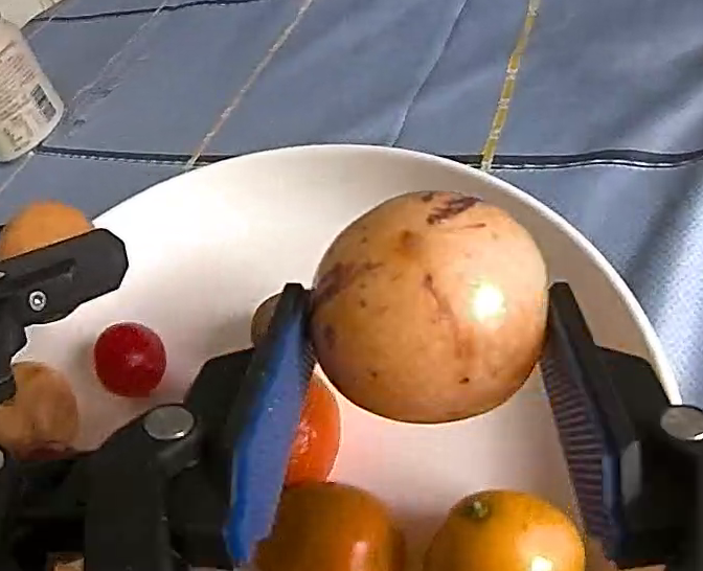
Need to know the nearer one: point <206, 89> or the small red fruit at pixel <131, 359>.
small red fruit at pixel <131, 359>
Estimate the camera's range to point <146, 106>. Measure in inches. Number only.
15.4
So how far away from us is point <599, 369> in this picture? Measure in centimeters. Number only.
9.1
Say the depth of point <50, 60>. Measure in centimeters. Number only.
49.8
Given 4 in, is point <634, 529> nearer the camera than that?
yes
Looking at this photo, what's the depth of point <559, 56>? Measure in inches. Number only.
11.6
